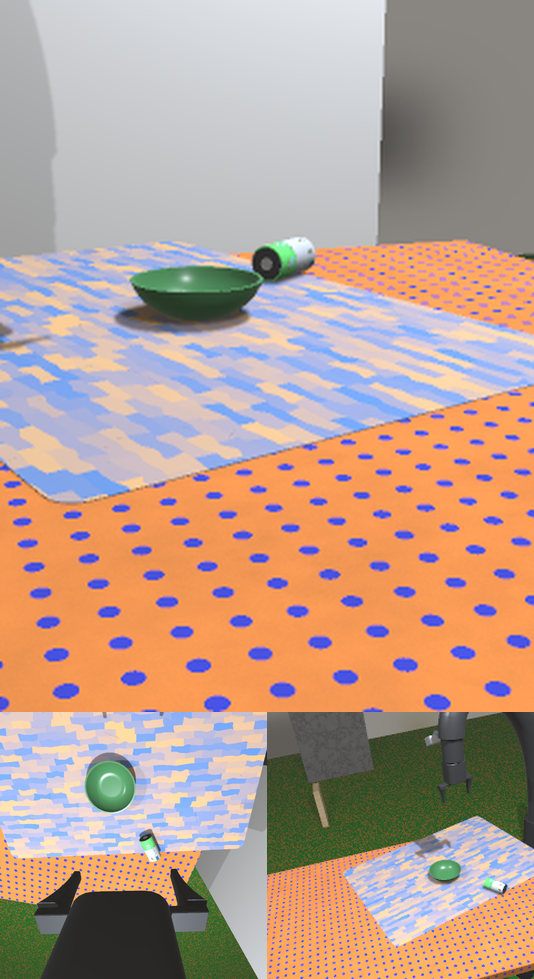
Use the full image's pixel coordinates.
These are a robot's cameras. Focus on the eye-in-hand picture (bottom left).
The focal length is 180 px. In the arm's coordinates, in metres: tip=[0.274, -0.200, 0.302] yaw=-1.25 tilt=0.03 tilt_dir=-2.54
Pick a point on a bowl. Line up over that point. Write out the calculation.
Bowl: at (110, 786)
Going straight down, the gripper lands at: (129, 803)
Offset right in the image ≈ -0.041 m
Offset up in the image ≈ 0.030 m
Image right, in the arm's axes = (cos(yaw), sin(yaw)) = (cos(-1.25), sin(-1.25)) = (0.315, -0.949)
Image up, in the arm's axes = (-sin(yaw), cos(yaw)) = (0.949, 0.315)
Move = offset right * image right + offset up * image up = -0.041 * (0.315, -0.949) + 0.030 * (0.949, 0.315) = (0.016, 0.048) m
Goal = tip + move = (0.274, -0.200) + (0.016, 0.048) = (0.290, -0.152) m
Distance to move = sqrt(0.016^2 + 0.048^2) = 0.051 m
Lined up to begin with (within 0.02 m)? 0.051 >= 0.02, so no
